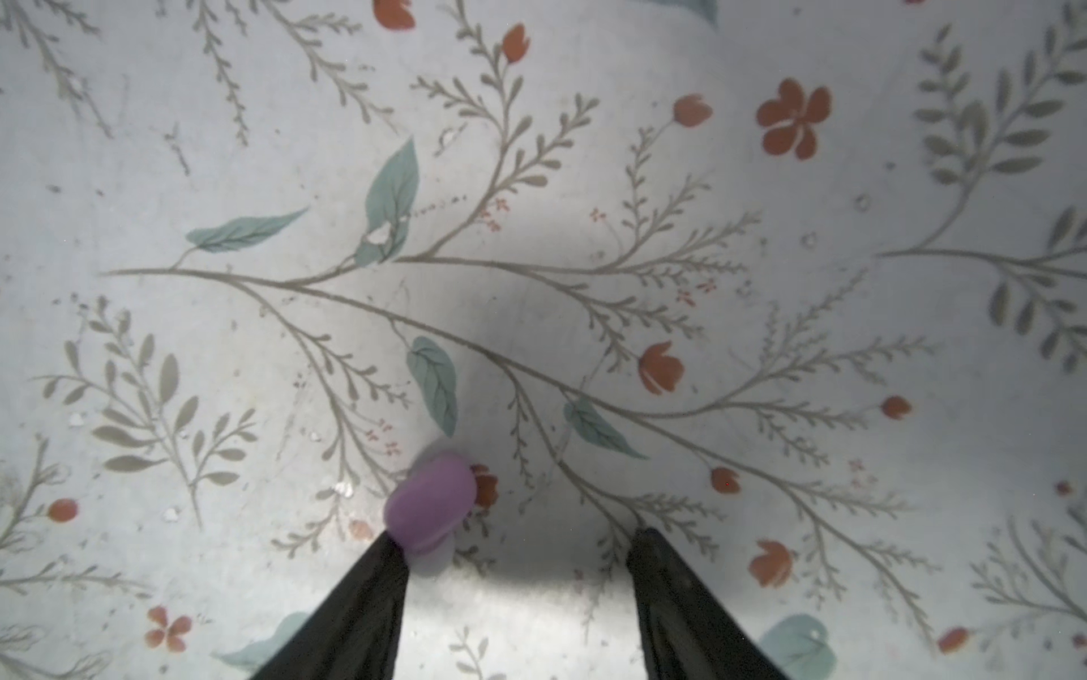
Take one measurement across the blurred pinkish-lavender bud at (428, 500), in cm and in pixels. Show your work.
Physical span ≈ 1.6 cm
Edge pixels: (406, 478), (457, 528)
Span in pixels = √((457 − 406)² + (528 − 478)²) = 71 px
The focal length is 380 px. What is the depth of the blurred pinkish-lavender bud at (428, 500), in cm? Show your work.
Depth = focal length × physical span / span in pixels = 380 × 1.6 / 71 = 8.6 cm
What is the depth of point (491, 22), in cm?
8.3
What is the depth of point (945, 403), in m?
0.091
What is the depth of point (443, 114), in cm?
8.5
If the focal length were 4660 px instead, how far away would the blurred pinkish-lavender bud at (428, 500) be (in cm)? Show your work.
Depth = focal length × physical span / span in pixels = 4660 × 1.6 / 71 = 105.0 cm
